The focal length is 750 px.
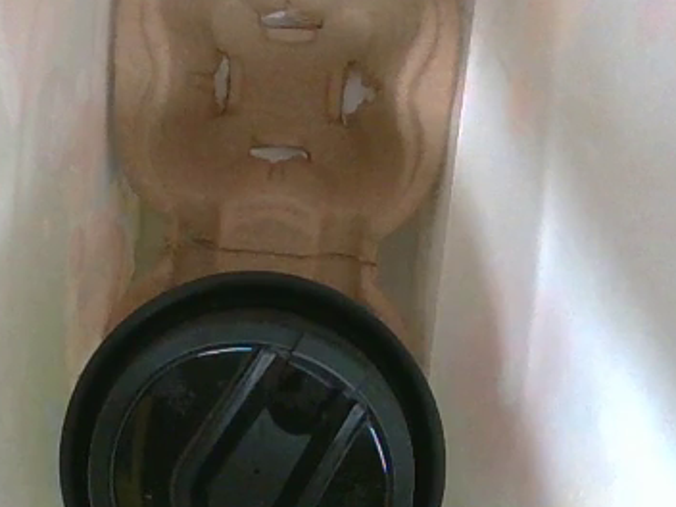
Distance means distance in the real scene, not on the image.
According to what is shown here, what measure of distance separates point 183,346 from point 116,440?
0.025 meters

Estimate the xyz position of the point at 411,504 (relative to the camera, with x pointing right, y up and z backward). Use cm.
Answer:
(1.6, -5.5, -16.1)

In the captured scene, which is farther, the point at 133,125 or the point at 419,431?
the point at 133,125

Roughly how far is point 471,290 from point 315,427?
0.073 m

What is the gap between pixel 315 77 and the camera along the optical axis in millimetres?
273

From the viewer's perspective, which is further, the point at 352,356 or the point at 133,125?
the point at 133,125

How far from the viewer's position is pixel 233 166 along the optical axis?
26.2 centimetres

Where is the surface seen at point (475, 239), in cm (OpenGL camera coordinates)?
(3.7, 0.3, -21.0)

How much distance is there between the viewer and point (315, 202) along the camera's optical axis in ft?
0.836

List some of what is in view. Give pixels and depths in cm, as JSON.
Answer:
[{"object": "pulp carrier", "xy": [283, 91], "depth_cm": 27.3}, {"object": "lidded coffee cup", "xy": [252, 448], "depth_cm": 15.5}]

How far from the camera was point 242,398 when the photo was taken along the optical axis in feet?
0.509

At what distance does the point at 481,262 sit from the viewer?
0.675 feet

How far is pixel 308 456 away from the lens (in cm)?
15.6

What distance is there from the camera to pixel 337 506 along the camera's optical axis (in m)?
0.157

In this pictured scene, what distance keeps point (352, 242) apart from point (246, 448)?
0.351 feet

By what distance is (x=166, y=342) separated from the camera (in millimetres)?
156
